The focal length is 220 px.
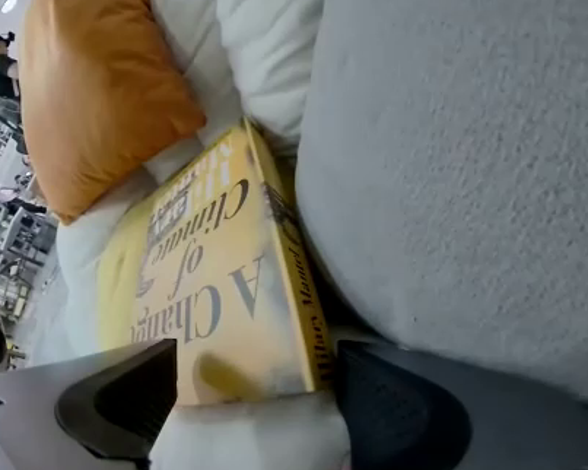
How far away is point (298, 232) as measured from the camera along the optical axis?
0.133 meters

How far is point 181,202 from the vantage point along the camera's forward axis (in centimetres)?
19.8

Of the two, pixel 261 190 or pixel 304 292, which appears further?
pixel 261 190

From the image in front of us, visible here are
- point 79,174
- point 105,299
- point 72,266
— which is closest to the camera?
point 79,174

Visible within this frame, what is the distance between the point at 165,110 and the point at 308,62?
0.536ft

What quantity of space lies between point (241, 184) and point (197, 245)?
0.054 metres

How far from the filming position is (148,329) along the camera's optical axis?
0.408 feet

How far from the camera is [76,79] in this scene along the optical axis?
0.153 meters

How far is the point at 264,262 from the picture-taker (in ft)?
0.365

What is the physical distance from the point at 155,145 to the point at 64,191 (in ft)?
0.692

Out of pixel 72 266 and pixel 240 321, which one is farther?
pixel 72 266

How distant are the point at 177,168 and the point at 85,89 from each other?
20.0 centimetres

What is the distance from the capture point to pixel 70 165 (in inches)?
8.39

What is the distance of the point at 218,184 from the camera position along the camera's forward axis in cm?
17.1

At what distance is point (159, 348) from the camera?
0.224ft

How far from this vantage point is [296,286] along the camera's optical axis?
99 millimetres

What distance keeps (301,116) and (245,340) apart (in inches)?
6.89

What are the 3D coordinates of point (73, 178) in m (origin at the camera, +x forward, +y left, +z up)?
(0.230, 0.323, 0.084)

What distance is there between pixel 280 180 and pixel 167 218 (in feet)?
0.424

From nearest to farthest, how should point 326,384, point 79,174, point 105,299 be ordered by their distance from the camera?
point 326,384 → point 79,174 → point 105,299

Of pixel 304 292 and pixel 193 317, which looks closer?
pixel 304 292

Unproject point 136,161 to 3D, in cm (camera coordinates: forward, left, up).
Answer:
(23.9, 20.4, 9.8)

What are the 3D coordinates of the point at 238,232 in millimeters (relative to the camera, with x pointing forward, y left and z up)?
(136, 35, 1)
